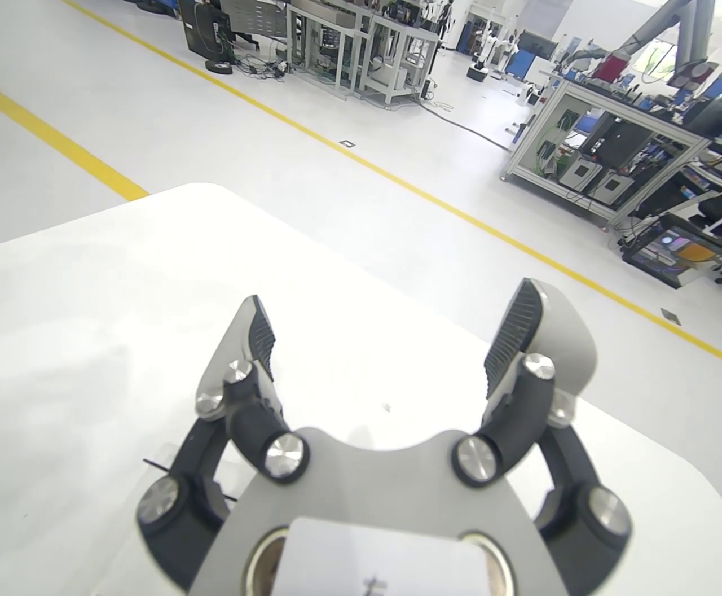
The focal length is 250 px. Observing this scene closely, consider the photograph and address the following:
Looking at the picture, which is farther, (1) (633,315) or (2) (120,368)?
(1) (633,315)

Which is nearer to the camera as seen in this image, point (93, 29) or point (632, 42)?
point (632, 42)

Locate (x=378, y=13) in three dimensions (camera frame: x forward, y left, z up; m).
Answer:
(2.916, 0.047, 3.074)

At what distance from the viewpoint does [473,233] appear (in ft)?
6.214

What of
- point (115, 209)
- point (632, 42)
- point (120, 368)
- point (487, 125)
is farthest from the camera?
point (487, 125)

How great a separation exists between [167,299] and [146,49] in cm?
383.5

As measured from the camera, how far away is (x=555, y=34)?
4.771m

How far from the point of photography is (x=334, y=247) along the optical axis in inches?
56.49

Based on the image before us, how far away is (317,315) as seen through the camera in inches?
14.63

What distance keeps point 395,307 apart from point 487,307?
45.73 inches

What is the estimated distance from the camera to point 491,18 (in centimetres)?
509.7

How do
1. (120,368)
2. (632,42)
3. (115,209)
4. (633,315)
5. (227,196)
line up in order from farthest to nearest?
(632,42), (633,315), (227,196), (115,209), (120,368)

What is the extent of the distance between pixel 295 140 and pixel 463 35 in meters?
5.821

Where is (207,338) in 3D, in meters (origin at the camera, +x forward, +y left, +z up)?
(0.312, 0.219, -0.075)

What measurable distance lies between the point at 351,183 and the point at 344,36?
7.548 ft

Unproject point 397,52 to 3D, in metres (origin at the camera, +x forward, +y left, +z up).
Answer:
(3.030, -0.183, 2.733)

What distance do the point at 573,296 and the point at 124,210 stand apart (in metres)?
2.111

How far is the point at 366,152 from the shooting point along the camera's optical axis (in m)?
2.346

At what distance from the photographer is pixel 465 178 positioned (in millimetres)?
2511

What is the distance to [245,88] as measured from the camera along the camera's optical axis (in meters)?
2.547

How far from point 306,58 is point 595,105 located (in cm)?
344.9

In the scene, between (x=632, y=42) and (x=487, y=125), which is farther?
(x=487, y=125)

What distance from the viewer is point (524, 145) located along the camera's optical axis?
100.57 inches
